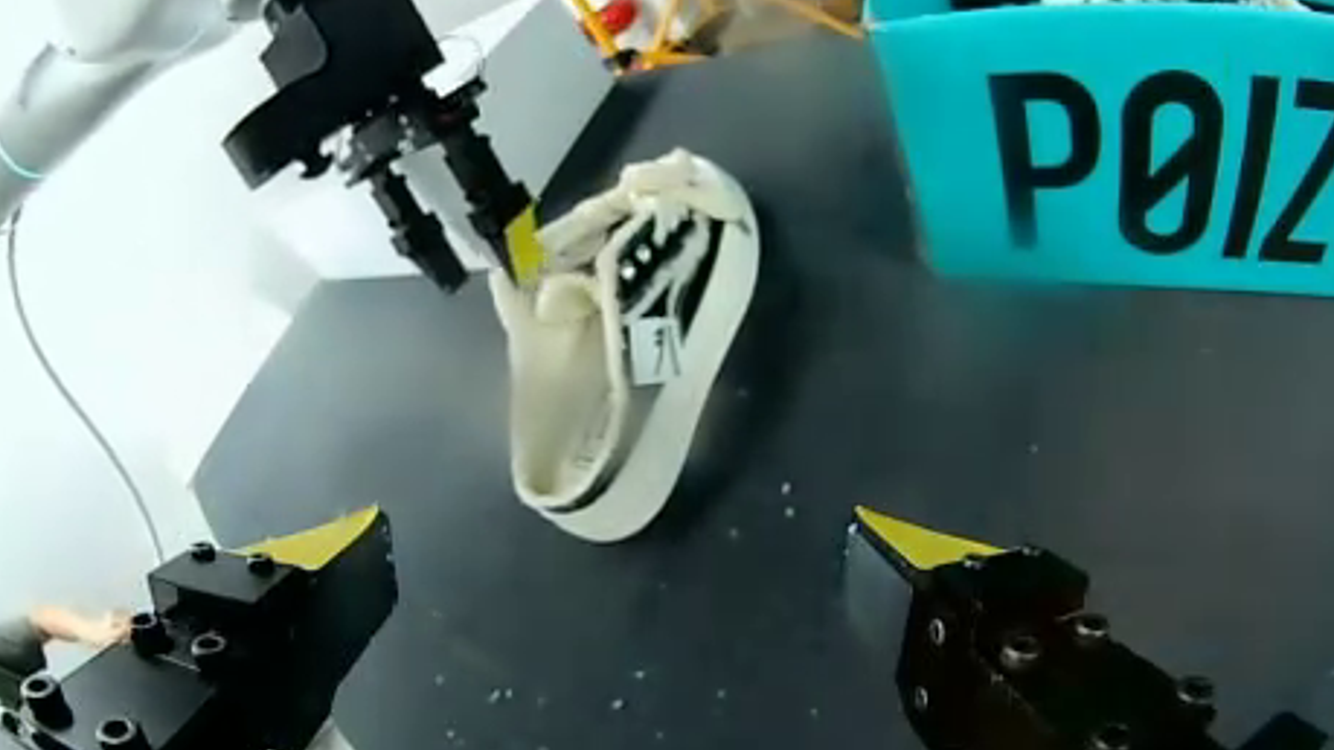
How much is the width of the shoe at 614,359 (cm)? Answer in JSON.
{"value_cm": 13.1}
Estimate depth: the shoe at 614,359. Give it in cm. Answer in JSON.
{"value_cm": 30.3}
